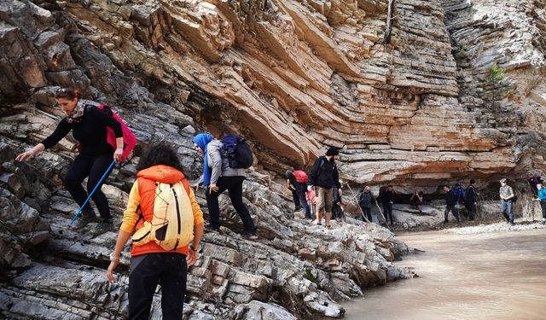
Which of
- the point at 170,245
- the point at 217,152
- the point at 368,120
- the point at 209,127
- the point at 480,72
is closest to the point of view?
the point at 170,245

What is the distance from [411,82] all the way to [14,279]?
19.6m

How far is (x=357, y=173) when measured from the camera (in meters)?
18.0

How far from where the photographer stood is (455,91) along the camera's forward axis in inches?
823

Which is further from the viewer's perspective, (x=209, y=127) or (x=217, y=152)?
(x=209, y=127)

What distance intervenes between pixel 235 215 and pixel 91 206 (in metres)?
2.30

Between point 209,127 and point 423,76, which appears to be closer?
point 209,127

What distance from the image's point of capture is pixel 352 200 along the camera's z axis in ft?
57.1

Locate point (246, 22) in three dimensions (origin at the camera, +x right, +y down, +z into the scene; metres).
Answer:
(-1.00, -5.13, 13.72)

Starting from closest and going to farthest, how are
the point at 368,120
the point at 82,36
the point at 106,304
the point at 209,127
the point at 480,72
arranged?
the point at 106,304, the point at 82,36, the point at 209,127, the point at 368,120, the point at 480,72

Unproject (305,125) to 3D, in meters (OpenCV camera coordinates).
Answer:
(1.52, -1.62, 17.05)

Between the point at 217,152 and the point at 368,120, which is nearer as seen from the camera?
the point at 217,152

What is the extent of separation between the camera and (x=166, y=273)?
2891 mm

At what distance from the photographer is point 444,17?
23.9 metres

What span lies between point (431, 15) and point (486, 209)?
39.3 ft

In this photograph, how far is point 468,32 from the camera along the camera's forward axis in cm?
2383

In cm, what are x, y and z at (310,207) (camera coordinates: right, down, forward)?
(142, 178, 1370)

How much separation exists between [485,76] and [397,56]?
248 inches

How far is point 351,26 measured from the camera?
63.9ft

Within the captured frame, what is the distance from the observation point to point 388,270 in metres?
6.90

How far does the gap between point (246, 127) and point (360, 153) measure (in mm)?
6992

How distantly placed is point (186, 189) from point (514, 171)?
23210mm

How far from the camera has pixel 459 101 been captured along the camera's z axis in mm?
20891
